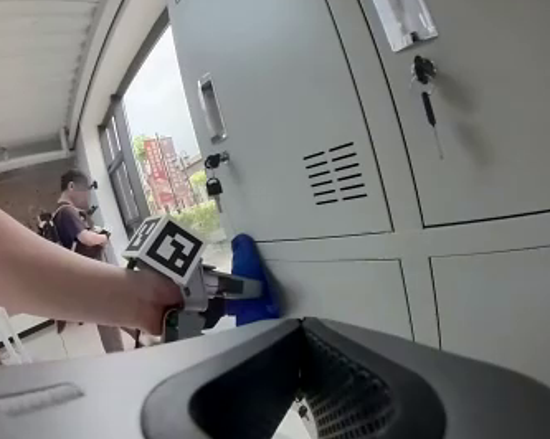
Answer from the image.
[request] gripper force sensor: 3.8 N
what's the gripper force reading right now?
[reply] The gripper force reads 3.8 N.
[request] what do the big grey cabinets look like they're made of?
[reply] They look like painted metal.
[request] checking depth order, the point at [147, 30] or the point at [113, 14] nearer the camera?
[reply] the point at [113, 14]
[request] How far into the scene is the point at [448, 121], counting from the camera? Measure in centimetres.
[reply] 17 centimetres
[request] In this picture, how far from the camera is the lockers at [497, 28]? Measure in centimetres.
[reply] 12 centimetres
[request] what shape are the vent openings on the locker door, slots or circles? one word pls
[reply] Slots
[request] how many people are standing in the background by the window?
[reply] There is one person standing there.
